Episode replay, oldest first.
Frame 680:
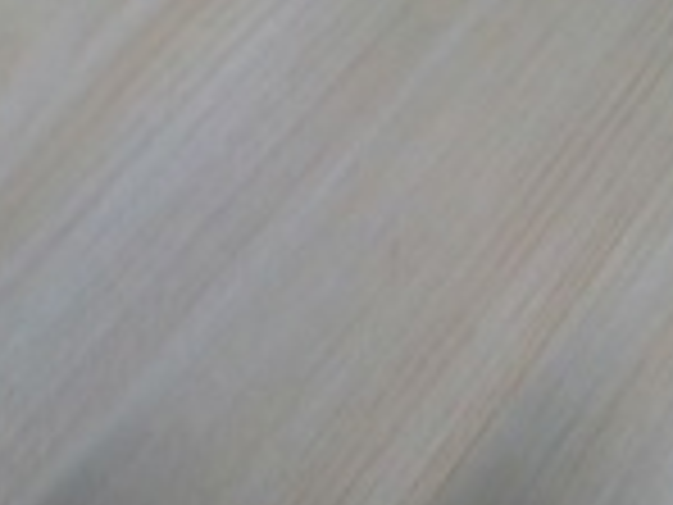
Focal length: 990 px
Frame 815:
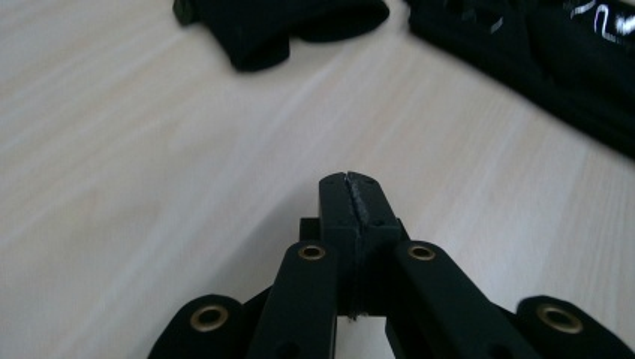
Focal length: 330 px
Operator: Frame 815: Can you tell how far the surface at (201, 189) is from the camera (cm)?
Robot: 12 centimetres
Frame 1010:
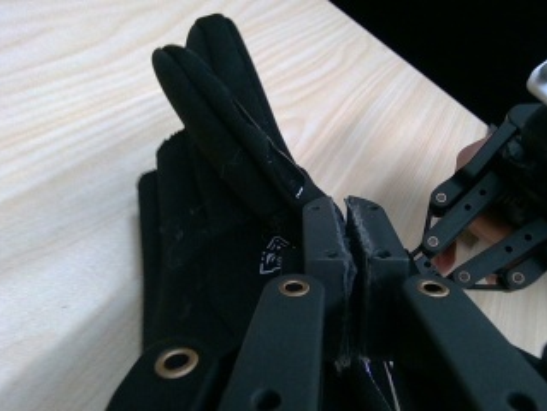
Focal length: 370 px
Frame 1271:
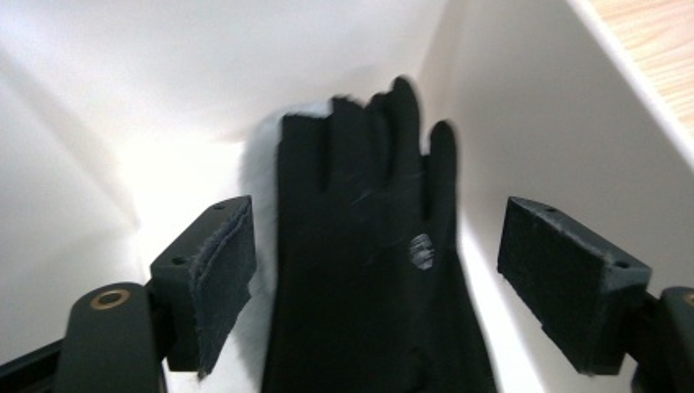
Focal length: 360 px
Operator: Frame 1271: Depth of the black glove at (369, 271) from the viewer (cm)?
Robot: 18 centimetres
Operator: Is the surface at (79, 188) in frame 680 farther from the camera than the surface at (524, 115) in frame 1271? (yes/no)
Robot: no
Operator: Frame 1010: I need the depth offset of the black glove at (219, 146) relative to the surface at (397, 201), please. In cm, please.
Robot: -12 centimetres
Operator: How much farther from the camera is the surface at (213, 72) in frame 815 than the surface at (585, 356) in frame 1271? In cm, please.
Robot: 8 centimetres
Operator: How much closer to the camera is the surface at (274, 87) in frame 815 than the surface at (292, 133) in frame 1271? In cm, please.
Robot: 6 centimetres
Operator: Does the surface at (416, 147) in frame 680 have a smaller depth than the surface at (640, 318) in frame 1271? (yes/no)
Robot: no
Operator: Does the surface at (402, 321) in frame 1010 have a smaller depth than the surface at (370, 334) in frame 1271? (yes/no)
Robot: yes
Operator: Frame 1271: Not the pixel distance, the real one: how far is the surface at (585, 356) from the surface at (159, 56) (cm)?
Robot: 20 centimetres
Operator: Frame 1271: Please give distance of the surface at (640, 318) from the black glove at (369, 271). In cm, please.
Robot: 13 centimetres
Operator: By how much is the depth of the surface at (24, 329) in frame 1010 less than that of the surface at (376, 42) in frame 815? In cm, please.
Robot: 3 centimetres
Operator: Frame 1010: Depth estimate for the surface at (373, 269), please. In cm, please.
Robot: 8 centimetres
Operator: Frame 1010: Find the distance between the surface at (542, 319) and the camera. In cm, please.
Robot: 25 centimetres
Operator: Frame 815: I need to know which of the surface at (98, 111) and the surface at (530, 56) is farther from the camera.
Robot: the surface at (530, 56)
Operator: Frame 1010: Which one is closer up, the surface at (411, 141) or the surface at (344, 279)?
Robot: the surface at (344, 279)
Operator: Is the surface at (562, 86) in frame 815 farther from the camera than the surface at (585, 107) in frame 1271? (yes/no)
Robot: yes
